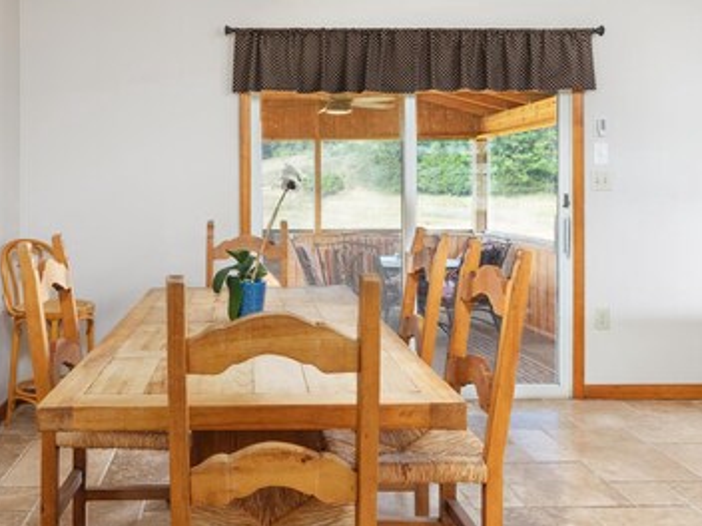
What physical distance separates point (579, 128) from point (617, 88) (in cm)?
32

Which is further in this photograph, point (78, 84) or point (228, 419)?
point (78, 84)

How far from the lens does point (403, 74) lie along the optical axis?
13.6 ft

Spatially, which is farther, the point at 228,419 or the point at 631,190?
the point at 631,190

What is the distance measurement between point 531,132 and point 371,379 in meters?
3.48

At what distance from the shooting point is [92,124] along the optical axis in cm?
397

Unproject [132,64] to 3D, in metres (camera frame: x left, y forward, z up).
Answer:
(1.26, 3.97, 1.15)

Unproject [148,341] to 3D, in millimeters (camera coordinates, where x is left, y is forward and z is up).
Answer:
(608, 2138, -236)

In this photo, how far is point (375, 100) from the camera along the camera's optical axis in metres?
4.33

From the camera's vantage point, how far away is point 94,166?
13.1 ft

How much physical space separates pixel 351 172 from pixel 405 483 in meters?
2.64

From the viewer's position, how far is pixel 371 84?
411 cm

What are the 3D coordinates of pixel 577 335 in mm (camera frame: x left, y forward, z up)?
(-1277, 4501, -401)

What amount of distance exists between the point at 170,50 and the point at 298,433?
268 cm

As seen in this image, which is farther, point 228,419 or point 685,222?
point 685,222

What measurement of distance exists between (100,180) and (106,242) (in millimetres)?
360

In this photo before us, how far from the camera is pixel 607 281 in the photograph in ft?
14.8

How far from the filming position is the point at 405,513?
290cm

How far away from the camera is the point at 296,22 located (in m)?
4.08

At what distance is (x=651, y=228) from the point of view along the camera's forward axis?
14.9 ft

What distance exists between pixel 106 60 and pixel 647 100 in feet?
10.4
